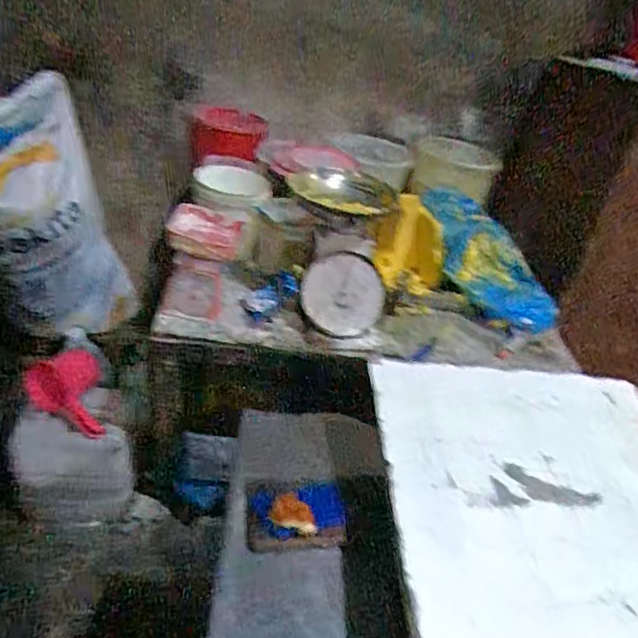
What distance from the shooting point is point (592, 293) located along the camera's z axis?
1.259 metres

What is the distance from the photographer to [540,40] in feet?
3.477

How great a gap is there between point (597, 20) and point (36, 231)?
4.700ft

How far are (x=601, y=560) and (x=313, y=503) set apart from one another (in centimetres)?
32.1

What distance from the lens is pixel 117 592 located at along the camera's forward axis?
570mm

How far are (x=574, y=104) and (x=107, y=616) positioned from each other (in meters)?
1.194

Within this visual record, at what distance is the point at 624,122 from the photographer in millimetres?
1108

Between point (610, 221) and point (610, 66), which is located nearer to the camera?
point (610, 66)

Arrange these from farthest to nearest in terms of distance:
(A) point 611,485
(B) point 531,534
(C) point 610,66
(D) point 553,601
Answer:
(C) point 610,66 → (A) point 611,485 → (B) point 531,534 → (D) point 553,601

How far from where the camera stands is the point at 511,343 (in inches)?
51.05

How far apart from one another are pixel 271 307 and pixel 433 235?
0.488 meters

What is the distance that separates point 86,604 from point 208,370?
67.6 centimetres

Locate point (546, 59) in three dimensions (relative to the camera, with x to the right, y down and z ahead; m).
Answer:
(0.450, -0.513, 1.095)

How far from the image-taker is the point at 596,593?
1.789 feet

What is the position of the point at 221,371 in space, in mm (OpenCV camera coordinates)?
(-204, 109, 1162)

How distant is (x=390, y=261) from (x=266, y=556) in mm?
991

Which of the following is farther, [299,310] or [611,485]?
[299,310]

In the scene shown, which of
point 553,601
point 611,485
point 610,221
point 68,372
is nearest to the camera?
point 553,601

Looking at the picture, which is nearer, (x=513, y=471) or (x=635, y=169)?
(x=513, y=471)

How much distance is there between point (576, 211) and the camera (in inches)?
48.56

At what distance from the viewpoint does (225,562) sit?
0.635m

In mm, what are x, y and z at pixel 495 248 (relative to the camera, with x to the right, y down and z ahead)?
(427, -171, 1345)

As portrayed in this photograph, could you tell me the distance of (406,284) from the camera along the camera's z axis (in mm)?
1333
